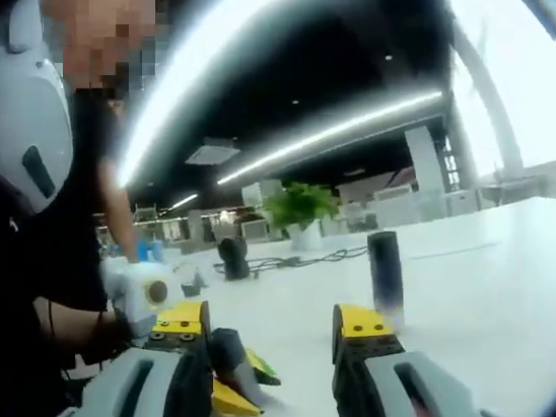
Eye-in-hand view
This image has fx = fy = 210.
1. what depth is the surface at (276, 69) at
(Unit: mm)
2155 mm
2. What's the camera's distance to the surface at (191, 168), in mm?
4397 mm
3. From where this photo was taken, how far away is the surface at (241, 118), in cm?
305 cm
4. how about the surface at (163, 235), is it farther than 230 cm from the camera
yes
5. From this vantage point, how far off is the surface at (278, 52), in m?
1.88 m
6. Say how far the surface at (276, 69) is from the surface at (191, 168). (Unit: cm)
303 cm
